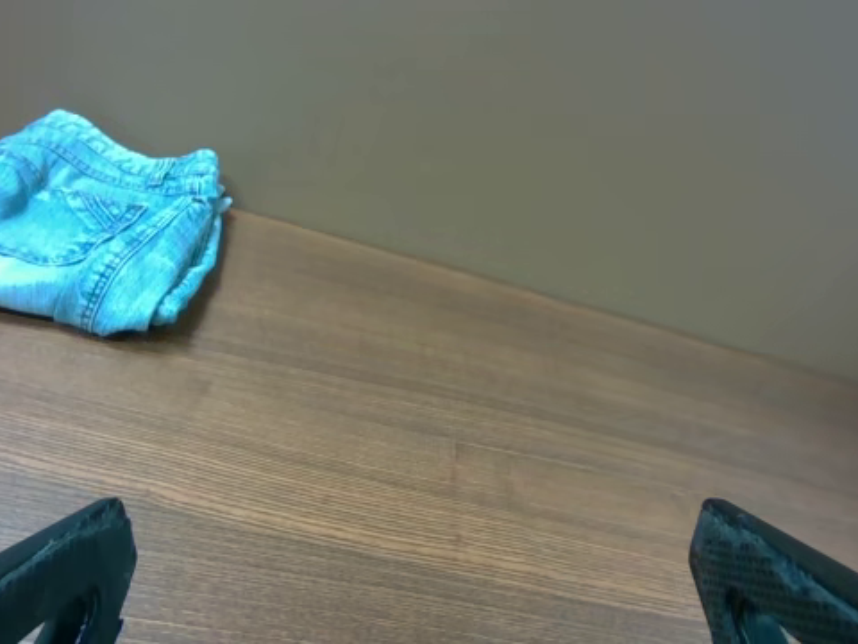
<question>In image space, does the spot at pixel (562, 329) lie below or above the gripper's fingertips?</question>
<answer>Above.</answer>
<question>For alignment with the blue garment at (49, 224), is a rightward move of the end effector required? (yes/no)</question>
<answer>No.</answer>
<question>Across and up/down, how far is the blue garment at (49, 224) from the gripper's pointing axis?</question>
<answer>27 centimetres left / 5 centimetres down.</answer>
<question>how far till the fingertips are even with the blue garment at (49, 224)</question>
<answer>34 centimetres forward.</answer>
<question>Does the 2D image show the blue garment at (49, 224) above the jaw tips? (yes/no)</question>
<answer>Yes.</answer>
